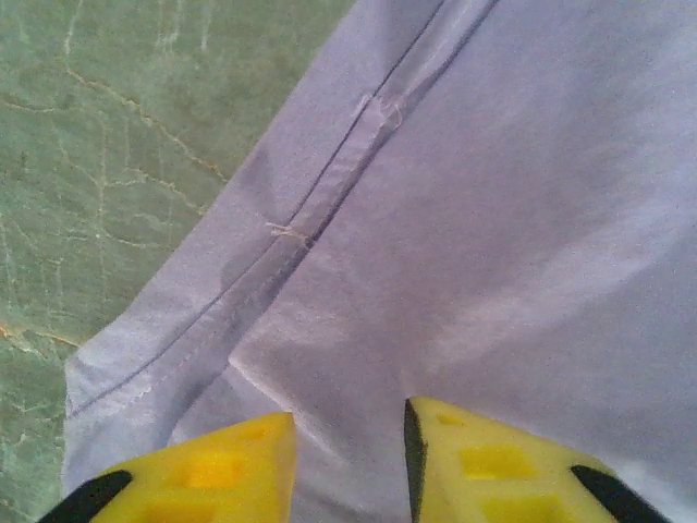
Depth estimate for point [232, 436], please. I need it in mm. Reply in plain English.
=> In camera coordinates, point [232, 436] has a depth of 77 mm.
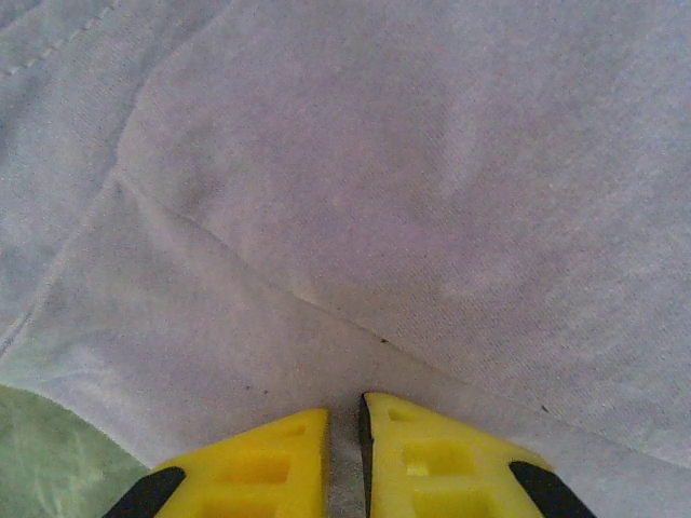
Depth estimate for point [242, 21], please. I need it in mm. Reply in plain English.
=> In camera coordinates, point [242, 21] has a depth of 75 mm.
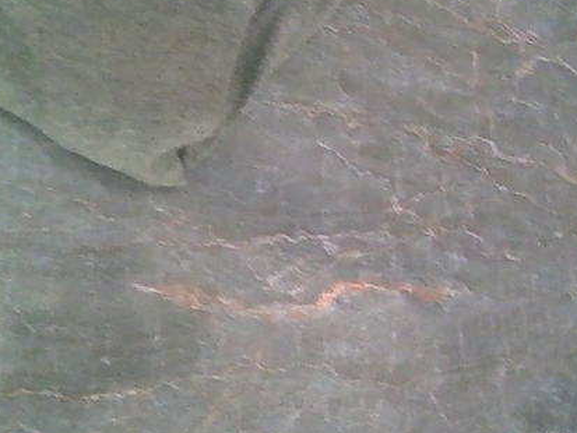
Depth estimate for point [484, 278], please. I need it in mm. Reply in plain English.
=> In camera coordinates, point [484, 278] has a depth of 327 mm.
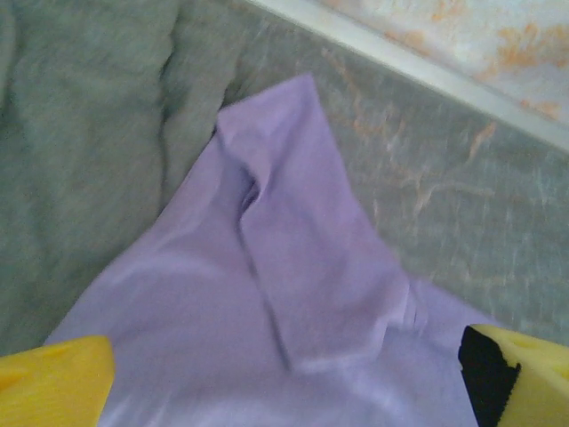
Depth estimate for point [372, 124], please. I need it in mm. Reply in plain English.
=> In camera coordinates, point [372, 124] has a depth of 259 mm.
